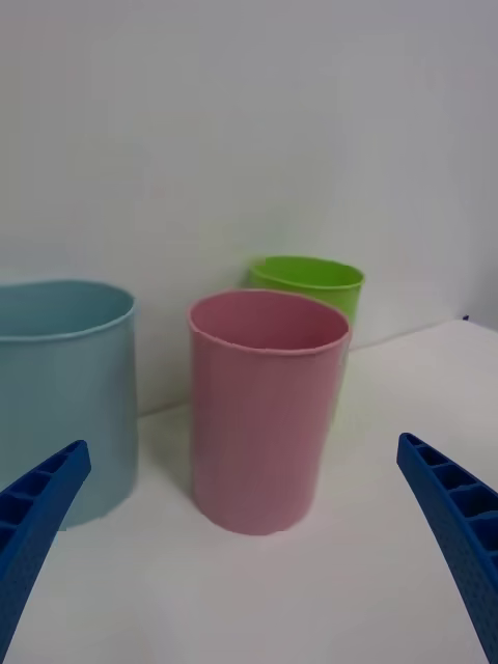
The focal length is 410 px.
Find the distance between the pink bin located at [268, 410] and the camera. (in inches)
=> The pink bin located at [268, 410] sits about 14.4 in away.
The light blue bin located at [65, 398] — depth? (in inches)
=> 14.5 in or so.
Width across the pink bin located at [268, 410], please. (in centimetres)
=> Roughly 14.7 cm.
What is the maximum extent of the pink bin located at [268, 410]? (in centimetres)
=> Around 27.0 cm, longest side.
